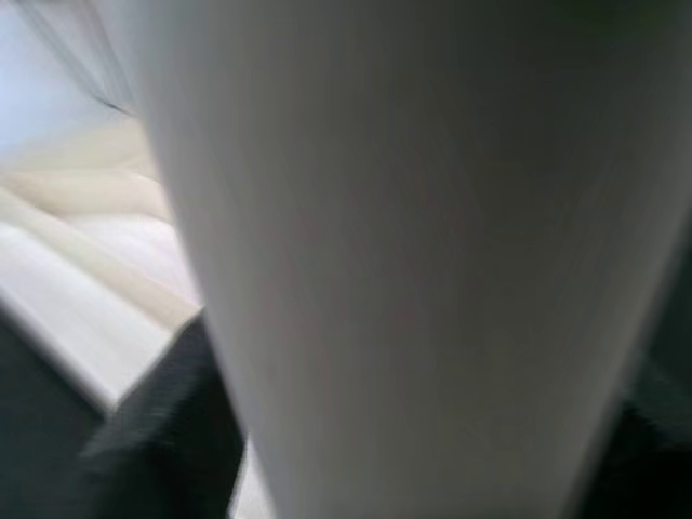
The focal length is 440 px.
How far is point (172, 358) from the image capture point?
64mm

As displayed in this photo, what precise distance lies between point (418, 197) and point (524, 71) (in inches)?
0.60

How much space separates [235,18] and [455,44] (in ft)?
0.071

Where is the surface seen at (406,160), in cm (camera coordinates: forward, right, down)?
(4.5, 0.6, -1.0)

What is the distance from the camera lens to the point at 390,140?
0.044 meters

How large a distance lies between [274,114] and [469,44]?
0.020 meters

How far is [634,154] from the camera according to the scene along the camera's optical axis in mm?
47

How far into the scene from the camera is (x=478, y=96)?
0.042 metres

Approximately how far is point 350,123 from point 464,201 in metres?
0.014

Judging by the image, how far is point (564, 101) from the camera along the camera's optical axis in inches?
1.65

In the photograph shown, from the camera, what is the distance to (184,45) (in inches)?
1.91

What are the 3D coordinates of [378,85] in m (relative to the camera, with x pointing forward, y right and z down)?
(0.042, 0.003, -0.016)

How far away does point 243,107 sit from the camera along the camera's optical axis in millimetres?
47

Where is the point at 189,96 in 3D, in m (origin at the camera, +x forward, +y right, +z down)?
(0.051, -0.018, -0.019)

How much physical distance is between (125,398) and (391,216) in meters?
0.047

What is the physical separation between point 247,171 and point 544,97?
0.106ft

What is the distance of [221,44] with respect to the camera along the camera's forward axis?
46mm

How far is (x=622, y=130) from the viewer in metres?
0.045
